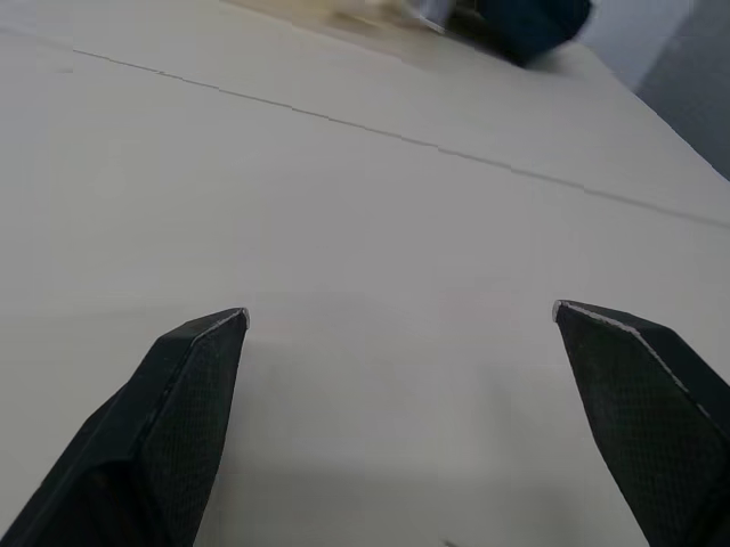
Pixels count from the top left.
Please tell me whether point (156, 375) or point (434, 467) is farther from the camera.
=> point (434, 467)
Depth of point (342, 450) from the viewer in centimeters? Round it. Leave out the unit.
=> 10
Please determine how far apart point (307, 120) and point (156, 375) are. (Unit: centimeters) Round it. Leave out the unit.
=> 17
